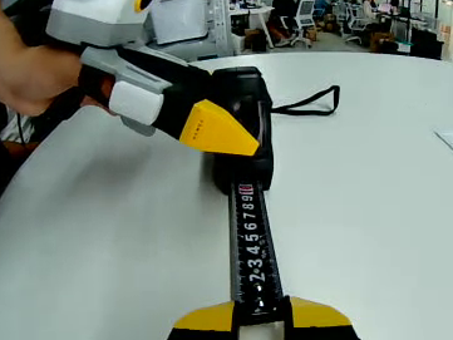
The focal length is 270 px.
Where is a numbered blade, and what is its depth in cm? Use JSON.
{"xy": [255, 276], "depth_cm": 12.6}
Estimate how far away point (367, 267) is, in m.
0.145
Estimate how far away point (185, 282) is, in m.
0.143
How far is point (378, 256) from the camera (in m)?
0.150
